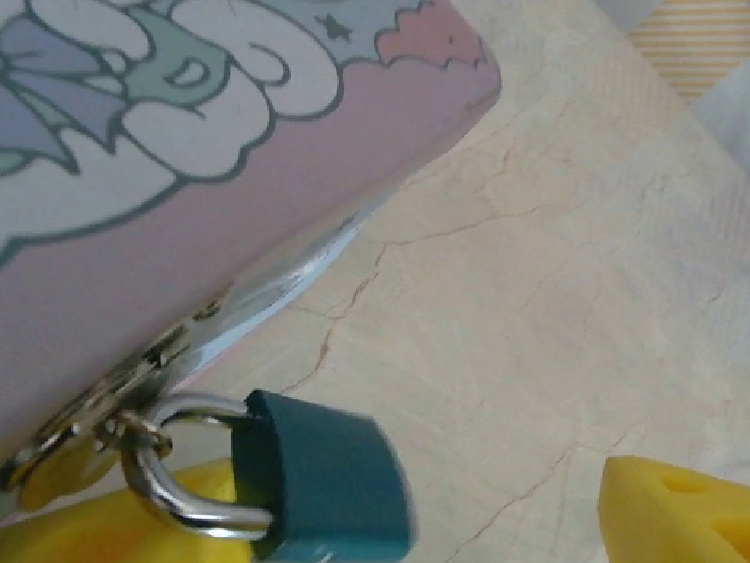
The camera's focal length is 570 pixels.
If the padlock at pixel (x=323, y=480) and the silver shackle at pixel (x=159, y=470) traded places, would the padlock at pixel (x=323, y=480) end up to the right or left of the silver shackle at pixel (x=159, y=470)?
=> Left
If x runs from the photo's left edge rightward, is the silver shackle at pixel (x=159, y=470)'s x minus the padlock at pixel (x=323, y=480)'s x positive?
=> No
